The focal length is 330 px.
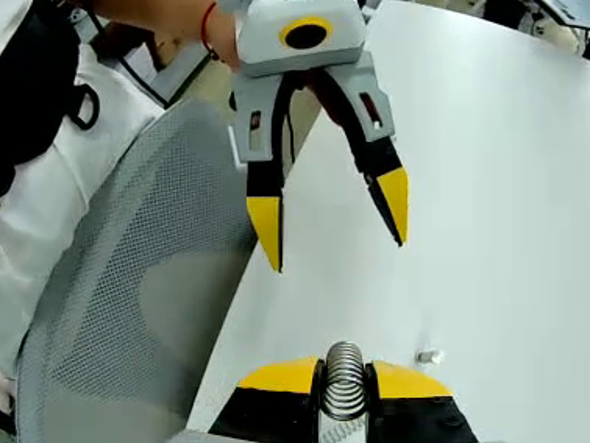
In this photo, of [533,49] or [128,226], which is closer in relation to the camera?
[128,226]

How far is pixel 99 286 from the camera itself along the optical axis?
0.881 ft

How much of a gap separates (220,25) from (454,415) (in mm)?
266

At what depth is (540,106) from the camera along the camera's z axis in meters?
0.392

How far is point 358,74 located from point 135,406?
36.6 centimetres

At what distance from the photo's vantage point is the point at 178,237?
1.072 ft

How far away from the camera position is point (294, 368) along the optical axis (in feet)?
0.322

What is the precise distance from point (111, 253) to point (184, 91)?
4.944 ft

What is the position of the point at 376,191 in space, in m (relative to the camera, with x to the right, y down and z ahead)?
(0.052, -0.019, 0.205)

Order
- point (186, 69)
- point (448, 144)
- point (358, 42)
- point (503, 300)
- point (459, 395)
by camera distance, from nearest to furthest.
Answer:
point (358, 42), point (459, 395), point (503, 300), point (448, 144), point (186, 69)

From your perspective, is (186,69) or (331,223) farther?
(186,69)

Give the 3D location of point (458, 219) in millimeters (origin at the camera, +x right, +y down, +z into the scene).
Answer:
(182, -1, 341)

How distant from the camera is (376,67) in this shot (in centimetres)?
46.0

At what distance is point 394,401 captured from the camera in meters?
0.080

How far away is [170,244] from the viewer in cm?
32.2

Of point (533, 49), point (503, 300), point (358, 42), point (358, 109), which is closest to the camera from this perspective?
point (358, 42)

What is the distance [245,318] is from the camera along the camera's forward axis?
331 mm

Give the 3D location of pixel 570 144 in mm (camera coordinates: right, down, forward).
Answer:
(404, -111, 356)

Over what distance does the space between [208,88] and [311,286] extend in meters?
1.484

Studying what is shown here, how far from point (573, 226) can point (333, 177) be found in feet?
1.045

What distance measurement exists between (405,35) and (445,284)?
0.435 meters

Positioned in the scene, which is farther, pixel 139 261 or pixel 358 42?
pixel 139 261

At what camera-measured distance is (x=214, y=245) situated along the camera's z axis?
358 millimetres
